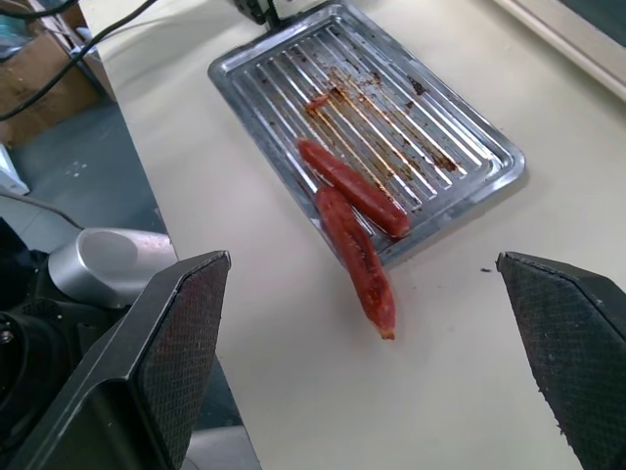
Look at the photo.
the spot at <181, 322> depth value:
7.0 cm
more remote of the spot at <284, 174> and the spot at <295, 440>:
the spot at <284, 174>
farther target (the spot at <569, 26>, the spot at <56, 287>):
the spot at <56, 287>
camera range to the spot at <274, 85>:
31.9 cm
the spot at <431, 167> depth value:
26.0 cm
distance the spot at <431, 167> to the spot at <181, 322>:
22.6 cm
